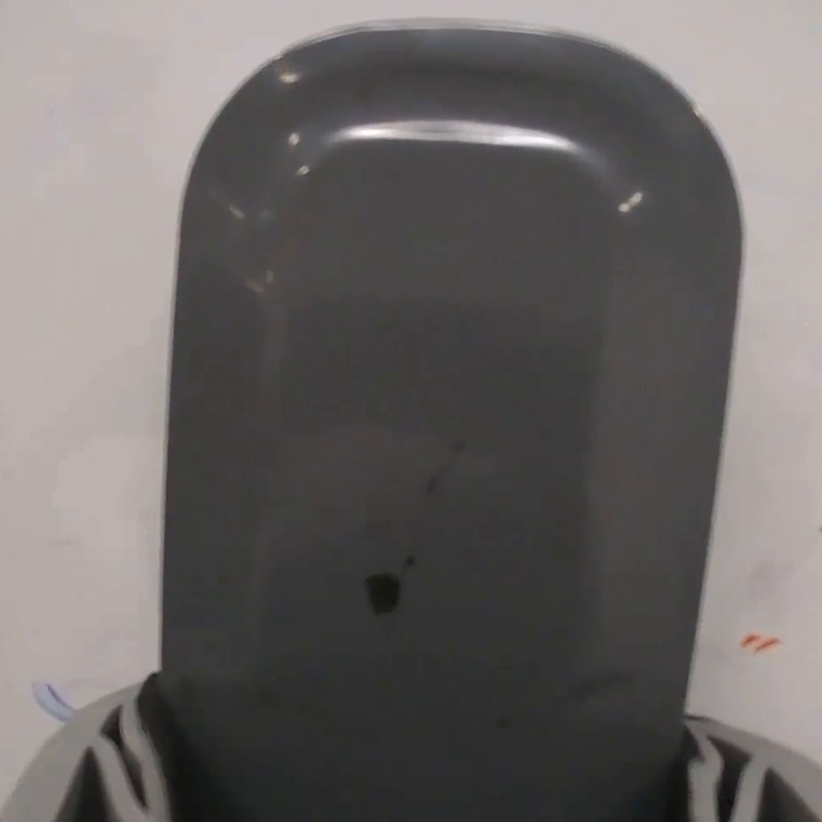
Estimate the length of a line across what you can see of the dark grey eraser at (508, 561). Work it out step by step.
Actual size ≈ 6.3 cm
Edge pixels: (163, 535), (704, 577)
Apparent size = sqrt((704 - 163)^2 + (577 - 535)^2) = 543 px
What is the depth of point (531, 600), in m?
0.090
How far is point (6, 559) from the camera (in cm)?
12.1
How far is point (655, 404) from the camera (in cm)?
8.4
